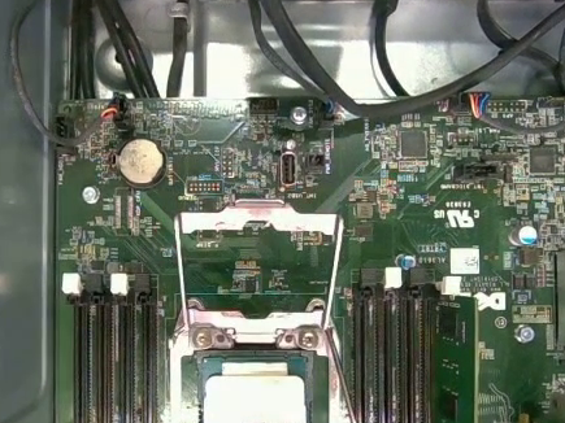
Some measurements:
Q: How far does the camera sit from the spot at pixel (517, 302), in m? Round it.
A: 0.24 m
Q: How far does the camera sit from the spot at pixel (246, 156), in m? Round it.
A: 0.24 m
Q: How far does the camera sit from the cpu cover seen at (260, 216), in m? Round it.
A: 0.23 m
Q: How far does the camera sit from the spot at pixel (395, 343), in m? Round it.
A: 0.23 m
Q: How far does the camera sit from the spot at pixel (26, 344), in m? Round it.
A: 0.20 m
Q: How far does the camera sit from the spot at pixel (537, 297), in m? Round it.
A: 0.24 m
